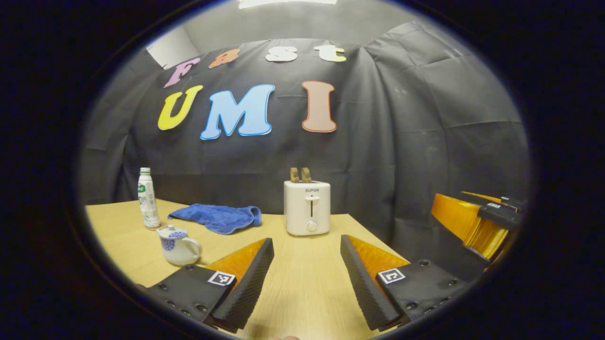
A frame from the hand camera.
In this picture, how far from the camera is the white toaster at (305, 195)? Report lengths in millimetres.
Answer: The white toaster at (305, 195) lies at roughly 400 mm from the camera.
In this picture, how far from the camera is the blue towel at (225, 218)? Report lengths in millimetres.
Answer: The blue towel at (225, 218) lies at roughly 438 mm from the camera.
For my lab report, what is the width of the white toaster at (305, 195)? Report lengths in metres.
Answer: Width-wise, the white toaster at (305, 195) comes in at 0.13 m.
